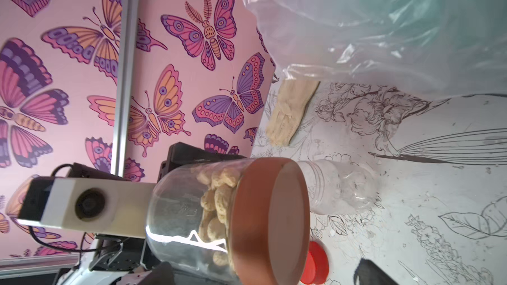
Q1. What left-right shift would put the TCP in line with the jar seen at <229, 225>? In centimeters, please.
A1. Left 1.9 centimeters

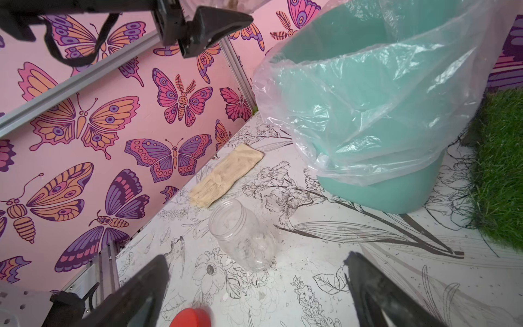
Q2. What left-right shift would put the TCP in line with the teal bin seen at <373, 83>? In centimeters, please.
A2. Right 10.2 centimeters

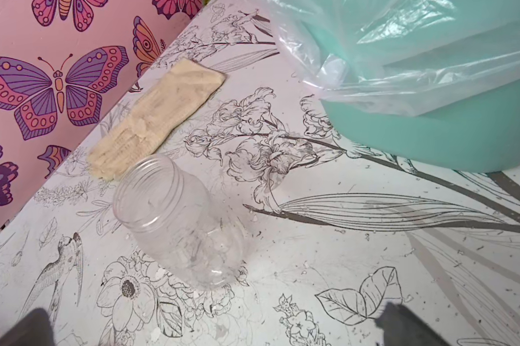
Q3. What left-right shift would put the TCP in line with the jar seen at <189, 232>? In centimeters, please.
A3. Left 2.3 centimeters

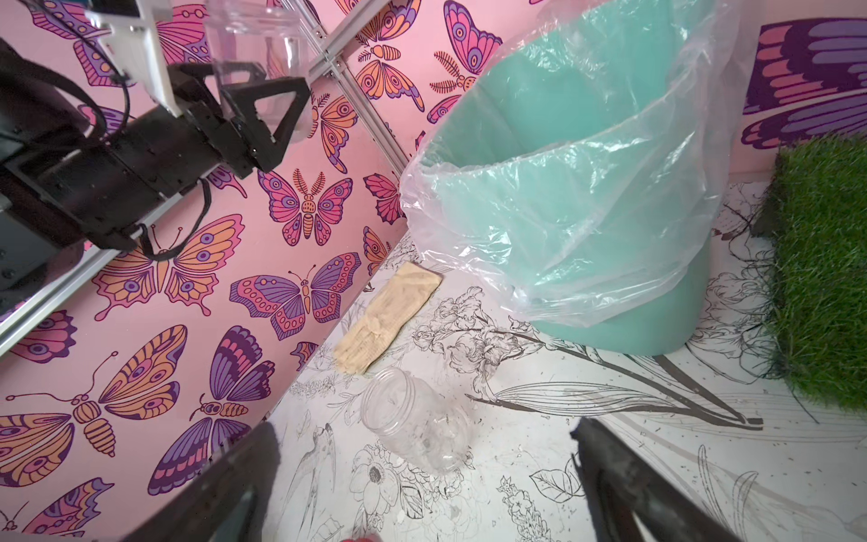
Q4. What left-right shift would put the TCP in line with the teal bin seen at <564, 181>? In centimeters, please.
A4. Right 7.9 centimeters

